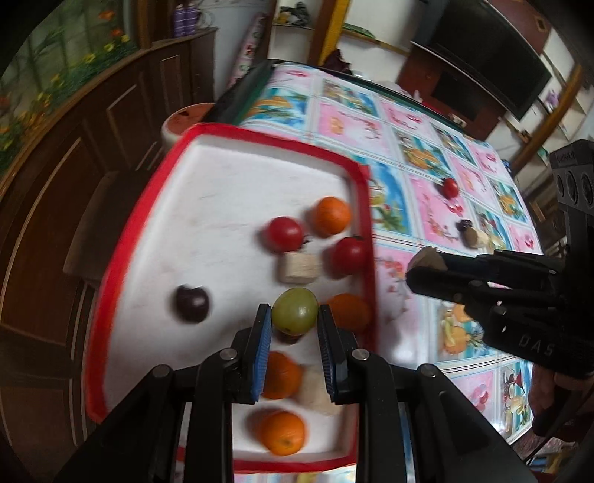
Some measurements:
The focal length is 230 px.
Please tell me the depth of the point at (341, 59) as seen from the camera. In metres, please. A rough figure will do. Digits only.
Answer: 1.06
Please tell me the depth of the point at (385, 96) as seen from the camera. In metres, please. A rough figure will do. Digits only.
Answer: 0.47
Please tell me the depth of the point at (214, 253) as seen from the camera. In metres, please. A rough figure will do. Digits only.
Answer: 0.18
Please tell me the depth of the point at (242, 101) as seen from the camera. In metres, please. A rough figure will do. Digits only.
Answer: 0.32
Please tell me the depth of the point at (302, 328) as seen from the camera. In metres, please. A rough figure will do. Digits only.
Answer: 0.12
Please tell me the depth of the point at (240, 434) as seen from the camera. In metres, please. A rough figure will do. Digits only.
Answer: 0.12
